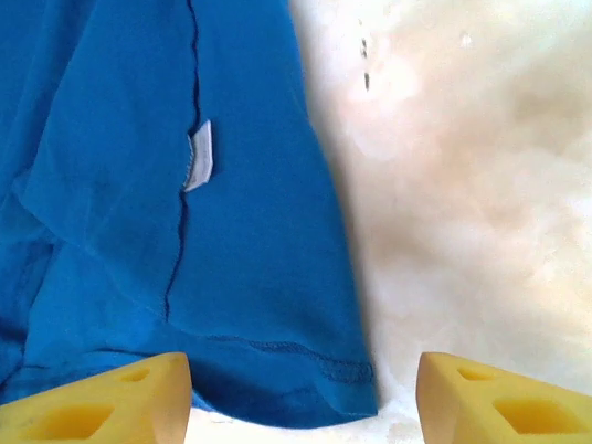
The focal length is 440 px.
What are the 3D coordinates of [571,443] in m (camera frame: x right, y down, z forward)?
(0.039, 0.031, 0.061)

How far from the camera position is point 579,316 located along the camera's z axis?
0.125m

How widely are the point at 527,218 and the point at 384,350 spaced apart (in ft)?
0.231

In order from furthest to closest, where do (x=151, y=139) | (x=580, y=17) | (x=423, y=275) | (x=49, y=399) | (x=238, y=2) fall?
(x=151, y=139)
(x=238, y=2)
(x=423, y=275)
(x=580, y=17)
(x=49, y=399)

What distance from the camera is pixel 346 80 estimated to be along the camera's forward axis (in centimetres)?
17.8

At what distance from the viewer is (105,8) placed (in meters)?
0.265

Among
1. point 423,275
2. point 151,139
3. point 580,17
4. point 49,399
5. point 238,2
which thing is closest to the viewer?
point 49,399

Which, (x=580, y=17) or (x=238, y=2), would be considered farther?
(x=238, y=2)

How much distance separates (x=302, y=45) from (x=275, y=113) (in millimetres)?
33

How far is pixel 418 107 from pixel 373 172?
0.096ft

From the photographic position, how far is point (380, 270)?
16.7cm

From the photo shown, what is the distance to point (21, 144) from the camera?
0.337 meters

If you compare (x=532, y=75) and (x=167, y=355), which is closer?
(x=167, y=355)

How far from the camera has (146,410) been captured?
70mm

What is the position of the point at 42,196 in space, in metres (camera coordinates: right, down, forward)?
(-0.178, -0.018, 0.305)

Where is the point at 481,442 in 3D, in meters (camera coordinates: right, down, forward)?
(0.028, 0.033, 0.066)

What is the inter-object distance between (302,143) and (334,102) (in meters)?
0.022

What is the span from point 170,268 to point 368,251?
11.1 cm

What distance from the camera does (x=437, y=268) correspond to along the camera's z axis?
15.3 cm

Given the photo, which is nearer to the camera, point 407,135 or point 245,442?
point 407,135

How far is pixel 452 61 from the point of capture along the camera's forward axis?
150mm

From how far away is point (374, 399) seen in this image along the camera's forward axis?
0.166 metres

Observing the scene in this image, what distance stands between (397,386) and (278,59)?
0.474 ft
